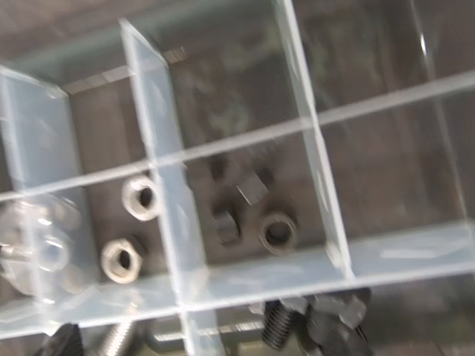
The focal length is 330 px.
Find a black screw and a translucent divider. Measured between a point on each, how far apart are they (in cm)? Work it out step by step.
Black screw: pixel (278, 314), depth ≈ 17.8 cm
Translucent divider: pixel (340, 244), depth ≈ 13.5 cm
Offset across the image ≈ 4.9 cm
Depth offset = 17.8 - 13.5 = 4.3 cm
Total distance = √(offset across the image² + depth offset²) = √(4.9² + 4.3²) = 6.5 cm
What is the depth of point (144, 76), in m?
0.162
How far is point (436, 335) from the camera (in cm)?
17.7
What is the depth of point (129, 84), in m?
0.216
